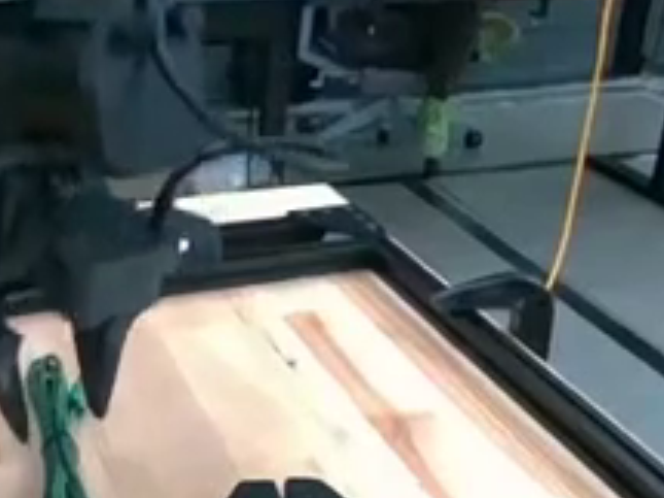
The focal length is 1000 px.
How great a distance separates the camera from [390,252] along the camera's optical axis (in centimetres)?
76.8

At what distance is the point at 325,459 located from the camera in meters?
0.54

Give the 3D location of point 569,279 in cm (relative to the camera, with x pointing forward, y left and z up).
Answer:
(281.1, -63.1, -9.0)

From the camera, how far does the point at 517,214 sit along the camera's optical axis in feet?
10.47

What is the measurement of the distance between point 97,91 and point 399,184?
9.792 feet

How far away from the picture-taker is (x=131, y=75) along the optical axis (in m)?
0.42

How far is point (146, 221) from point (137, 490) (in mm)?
147

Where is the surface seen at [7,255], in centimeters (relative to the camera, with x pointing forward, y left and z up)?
(45.1, 15.1, -0.2)

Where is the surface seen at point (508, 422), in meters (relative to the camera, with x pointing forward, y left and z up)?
(0.595, -0.101, -0.102)

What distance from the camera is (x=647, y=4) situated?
424.6 centimetres

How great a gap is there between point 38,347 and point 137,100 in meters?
0.27

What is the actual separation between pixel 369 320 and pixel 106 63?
0.33 meters

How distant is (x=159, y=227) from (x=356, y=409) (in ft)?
0.64

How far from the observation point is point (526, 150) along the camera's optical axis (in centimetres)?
373.4

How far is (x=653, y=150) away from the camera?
3.74 m

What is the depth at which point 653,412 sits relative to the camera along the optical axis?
2.22m

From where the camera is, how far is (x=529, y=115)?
13.306ft

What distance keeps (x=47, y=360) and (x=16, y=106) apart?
0.20m
